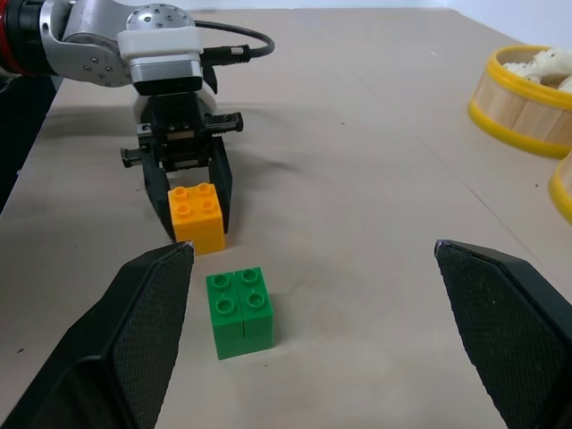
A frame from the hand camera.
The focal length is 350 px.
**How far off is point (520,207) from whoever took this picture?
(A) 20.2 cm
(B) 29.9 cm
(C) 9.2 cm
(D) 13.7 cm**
B

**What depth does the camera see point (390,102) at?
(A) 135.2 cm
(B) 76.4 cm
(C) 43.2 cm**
C

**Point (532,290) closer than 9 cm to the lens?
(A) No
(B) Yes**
B

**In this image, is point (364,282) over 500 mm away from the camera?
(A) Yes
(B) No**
B

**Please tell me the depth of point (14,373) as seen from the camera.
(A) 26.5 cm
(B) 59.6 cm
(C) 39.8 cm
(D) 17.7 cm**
D

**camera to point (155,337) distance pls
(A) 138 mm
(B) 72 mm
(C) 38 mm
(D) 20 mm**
B

